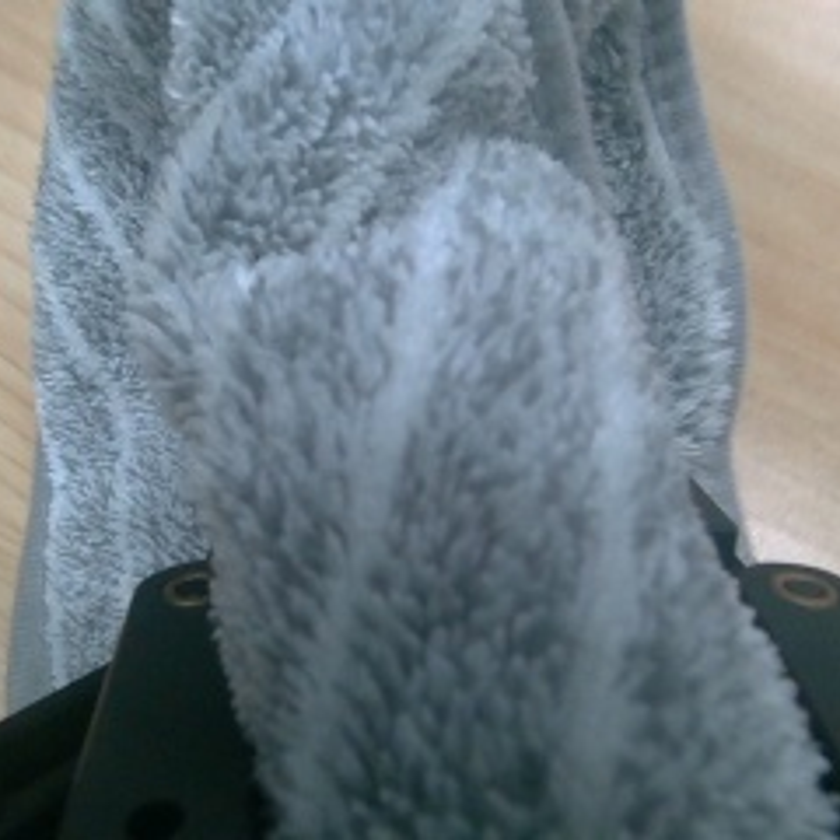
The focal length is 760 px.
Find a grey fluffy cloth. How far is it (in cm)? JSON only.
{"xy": [386, 260], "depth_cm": 6.9}
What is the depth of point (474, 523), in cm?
6.0
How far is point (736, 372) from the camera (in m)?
0.154
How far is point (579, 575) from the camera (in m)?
0.059
